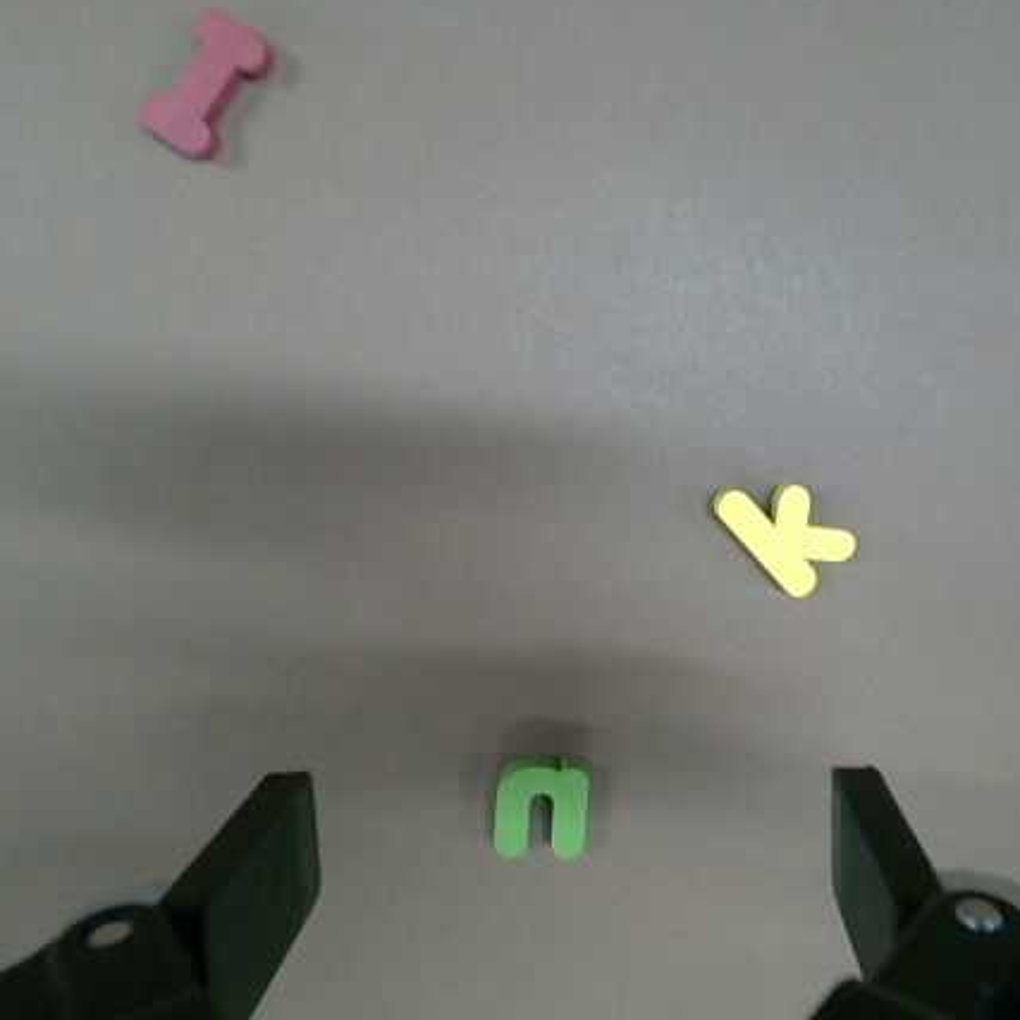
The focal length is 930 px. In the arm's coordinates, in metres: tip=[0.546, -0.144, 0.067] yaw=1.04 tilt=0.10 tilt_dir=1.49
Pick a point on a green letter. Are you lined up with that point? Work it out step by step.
Green letter: at (560, 779)
Going straight down, the gripper lands at: (564, 663)
Error right in the picture ≈ -0.001 m
Error up in the picture ≈ -0.027 m
Picture right, in the arm's axes = (cos(yaw), sin(yaw)) = (cos(1.04), sin(1.04)) = (0.506, 0.862)
Picture up, in the arm's axes = (-sin(yaw), cos(yaw)) = (-0.862, 0.506)
Move = error right × picture right + error up × picture up = -0.001 × (0.506, 0.862) + (-0.027) × (-0.862, 0.506) = (0.023, -0.015) m
Target = tip + move = (0.546, -0.144) + (0.023, -0.015) = (0.569, -0.159) m
Length of the move = √(0.023² + (-0.015)²) = 0.027 m
Lined up (within 0.02 m)? 0.027 ≥ 0.02, so no
